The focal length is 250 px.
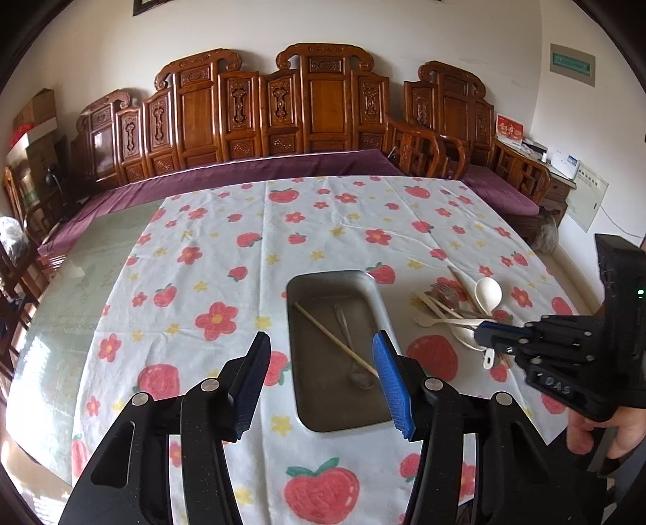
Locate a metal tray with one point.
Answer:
[300, 403]

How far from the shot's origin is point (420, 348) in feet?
1.037

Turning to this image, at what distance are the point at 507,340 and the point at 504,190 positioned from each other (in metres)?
1.253

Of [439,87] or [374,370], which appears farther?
[439,87]

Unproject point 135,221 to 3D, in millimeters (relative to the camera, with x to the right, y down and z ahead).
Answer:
(-539, -153, 555)

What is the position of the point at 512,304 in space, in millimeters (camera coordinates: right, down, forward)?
(361, 56, 367)

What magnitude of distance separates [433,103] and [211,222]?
1.396 metres

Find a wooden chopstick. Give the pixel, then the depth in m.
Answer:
(323, 329), 0.332 m

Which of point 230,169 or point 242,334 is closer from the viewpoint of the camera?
point 242,334

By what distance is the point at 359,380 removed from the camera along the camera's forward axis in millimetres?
285

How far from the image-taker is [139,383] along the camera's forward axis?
257 millimetres

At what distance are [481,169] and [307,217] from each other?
4.407 feet

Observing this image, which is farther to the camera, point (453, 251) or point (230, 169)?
point (230, 169)

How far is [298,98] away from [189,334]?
123.4cm

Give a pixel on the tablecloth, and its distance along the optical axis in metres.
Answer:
(323, 225), 0.515 metres

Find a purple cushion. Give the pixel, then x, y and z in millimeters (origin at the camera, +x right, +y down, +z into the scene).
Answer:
(262, 170), at (-269, -470, 1024)

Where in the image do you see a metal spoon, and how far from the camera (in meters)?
(361, 381), 0.284 meters

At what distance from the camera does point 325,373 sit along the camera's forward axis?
11.49 inches

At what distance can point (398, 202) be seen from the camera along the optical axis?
602mm

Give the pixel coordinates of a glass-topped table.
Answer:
(101,242)

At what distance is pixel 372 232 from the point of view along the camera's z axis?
1.655ft

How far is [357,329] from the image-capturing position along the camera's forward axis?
33.9 cm

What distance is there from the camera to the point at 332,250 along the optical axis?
460mm
